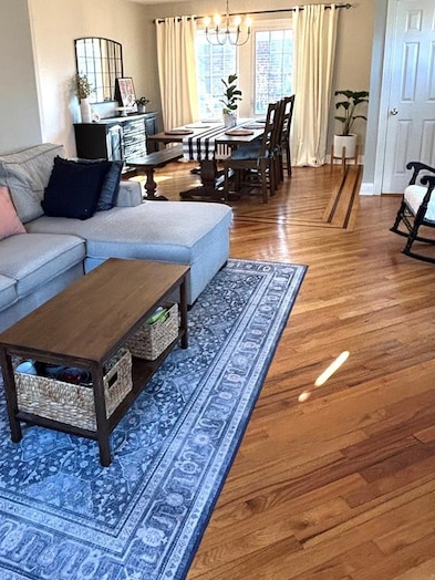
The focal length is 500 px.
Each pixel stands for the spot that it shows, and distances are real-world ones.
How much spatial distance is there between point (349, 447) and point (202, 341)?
3.18 feet

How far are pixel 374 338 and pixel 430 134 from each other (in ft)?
11.0

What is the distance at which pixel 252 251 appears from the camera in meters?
4.05

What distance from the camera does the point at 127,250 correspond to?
303 cm

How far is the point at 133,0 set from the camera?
6946 mm

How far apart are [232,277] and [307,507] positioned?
1.91m

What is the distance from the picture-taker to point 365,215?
4.97 meters

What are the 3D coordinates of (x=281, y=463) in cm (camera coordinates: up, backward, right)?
(-64, -202, 23)

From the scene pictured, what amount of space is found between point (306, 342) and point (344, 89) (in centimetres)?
554

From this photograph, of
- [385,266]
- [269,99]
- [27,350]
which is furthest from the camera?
[269,99]

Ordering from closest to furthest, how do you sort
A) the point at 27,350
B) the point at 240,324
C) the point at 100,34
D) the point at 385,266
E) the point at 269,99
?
the point at 27,350, the point at 240,324, the point at 385,266, the point at 100,34, the point at 269,99

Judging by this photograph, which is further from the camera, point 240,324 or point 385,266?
point 385,266

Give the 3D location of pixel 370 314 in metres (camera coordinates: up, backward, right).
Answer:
(-0.13, -3.11, 0.90)

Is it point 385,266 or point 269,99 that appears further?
point 269,99

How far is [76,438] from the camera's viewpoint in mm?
2108

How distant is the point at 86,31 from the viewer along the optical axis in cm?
595

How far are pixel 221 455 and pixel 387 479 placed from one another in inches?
23.6

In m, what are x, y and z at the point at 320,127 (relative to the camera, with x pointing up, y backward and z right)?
(2.42, -7.26, 1.52)

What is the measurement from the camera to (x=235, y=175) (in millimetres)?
6095

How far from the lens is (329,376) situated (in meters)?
2.54

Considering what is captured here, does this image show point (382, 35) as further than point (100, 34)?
No

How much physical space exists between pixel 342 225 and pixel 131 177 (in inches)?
127

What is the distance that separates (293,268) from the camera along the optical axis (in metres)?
3.72
